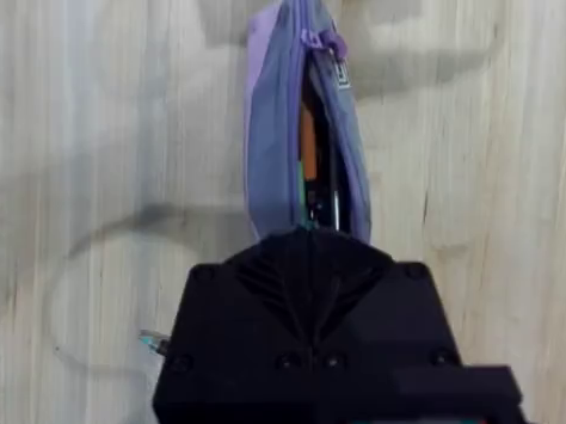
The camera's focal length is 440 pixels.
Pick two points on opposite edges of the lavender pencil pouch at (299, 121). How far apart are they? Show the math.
Actual size ~ 8.1 cm
Opposite edges: (245, 121), (356, 121)
Apparent size = 356 - 245 = 111 px
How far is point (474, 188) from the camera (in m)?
0.41
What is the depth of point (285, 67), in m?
0.28
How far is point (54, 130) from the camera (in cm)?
33.3
